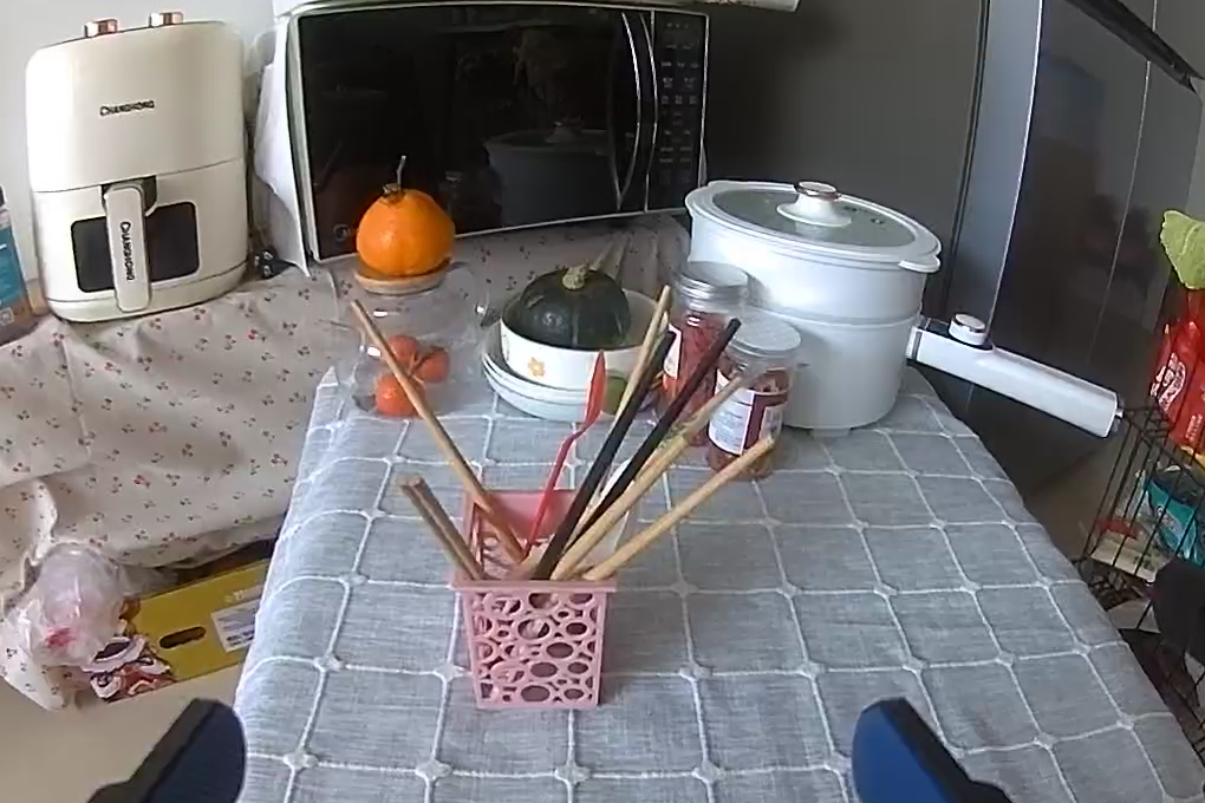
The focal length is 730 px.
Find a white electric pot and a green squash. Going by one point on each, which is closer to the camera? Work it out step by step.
White electric pot: at (844, 268), depth ≈ 50.5 cm
Green squash: at (574, 305), depth ≈ 59.5 cm
Compare the depths: 50.5 < 59.5
Closer to the camera: white electric pot
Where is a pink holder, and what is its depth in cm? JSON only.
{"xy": [534, 635], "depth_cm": 35.6}
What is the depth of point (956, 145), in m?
0.624
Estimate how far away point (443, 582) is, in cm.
46.6
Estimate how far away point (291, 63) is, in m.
0.520
